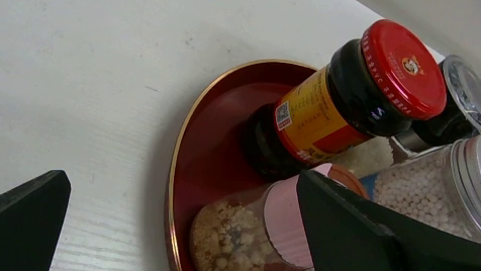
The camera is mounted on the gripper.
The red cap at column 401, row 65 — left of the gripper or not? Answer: no
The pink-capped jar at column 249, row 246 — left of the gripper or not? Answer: no
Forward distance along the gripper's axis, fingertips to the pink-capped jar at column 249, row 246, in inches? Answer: 0.5 inches
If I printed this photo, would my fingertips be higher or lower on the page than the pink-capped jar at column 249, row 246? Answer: higher
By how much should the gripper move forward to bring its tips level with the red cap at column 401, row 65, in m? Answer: 0.091 meters
